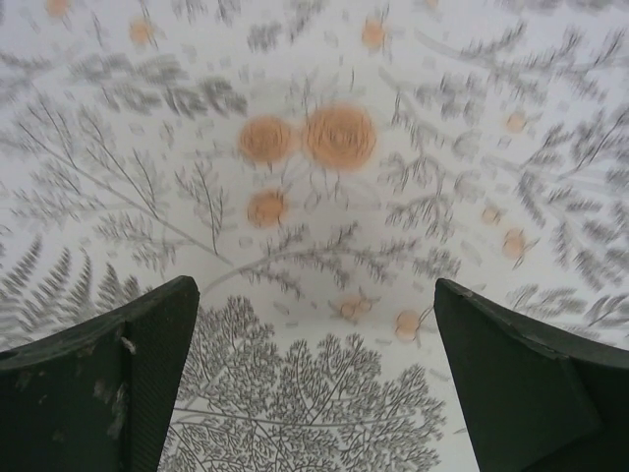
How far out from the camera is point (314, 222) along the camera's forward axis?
0.203 m

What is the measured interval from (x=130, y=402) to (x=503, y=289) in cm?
17.3

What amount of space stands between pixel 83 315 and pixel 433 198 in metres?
0.193

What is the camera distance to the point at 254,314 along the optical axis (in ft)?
0.640

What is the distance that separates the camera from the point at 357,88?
217 mm

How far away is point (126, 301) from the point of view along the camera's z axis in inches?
7.86

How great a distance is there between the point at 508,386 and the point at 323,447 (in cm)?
11.7

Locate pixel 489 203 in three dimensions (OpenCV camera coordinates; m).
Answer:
(0.094, -0.018, 0.201)

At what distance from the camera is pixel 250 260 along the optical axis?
0.201 metres

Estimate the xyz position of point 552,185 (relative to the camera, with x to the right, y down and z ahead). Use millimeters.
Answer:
(128, -27, 201)

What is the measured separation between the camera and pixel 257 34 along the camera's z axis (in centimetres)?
22.7

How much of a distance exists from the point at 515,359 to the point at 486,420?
0.027 m

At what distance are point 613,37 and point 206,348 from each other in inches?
11.07

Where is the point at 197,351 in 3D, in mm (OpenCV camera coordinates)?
(-57, 58, 193)

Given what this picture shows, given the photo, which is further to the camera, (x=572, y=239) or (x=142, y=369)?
(x=572, y=239)

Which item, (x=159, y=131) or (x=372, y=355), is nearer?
(x=372, y=355)

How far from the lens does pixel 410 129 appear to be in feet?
0.692

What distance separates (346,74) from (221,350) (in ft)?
0.542

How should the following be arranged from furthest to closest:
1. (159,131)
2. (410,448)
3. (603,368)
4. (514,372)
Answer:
1. (159,131)
2. (410,448)
3. (514,372)
4. (603,368)

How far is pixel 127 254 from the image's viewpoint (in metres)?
0.204

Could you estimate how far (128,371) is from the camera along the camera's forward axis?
0.302 ft

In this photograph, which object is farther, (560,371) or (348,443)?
(348,443)

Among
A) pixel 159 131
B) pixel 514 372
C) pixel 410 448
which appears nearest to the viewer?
pixel 514 372
